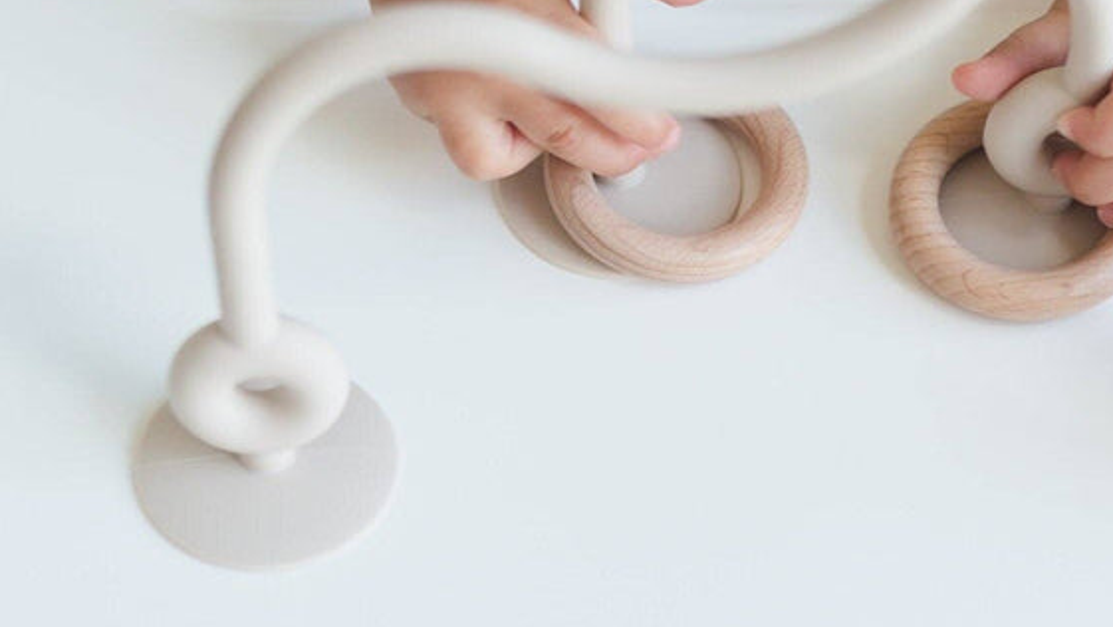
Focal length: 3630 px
Operator: In this picture, how far from the camera is the looped silicone cord at column 913, row 28? Use centimeters. Roughly is fine. Format: JSON
Robot: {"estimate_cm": 79}
Operator: What distance separates the silicone suction cup base at column 262, row 501 from the camera? Use centimeters. Roughly is fine. Format: JSON
Robot: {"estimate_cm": 93}
Operator: Please compute the straight-line distance between the silicone suction cup base at column 262, row 501 and the looped silicone cord at column 913, row 28. Use centimeters. Roughly is fine. Format: JSON
Robot: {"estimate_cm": 23}
Operator: Depth estimate for pixel column 350, row 606, please. Use centimeters. Roughly is fine. Format: JSON
Robot: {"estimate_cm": 92}
Operator: So how far away from us is pixel column 989, row 254 in this picture? Use centimeters. Roughly is fine. Format: JSON
Robot: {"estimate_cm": 98}
Operator: Quick check: how far is pixel column 350, row 606 from pixel column 776, row 294? Use centimeters. Roughly is fine. Format: JSON
Robot: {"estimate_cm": 15}
Operator: Can you tell how far pixel column 776, row 294 is from the camera? Use centimeters. Roughly is fine. Format: JSON
Robot: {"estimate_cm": 98}
Operator: How far away does pixel column 366, row 187 sit from the point where this was shot? Use centimeters. Roughly is fine. Format: JSON
Robot: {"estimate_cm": 100}
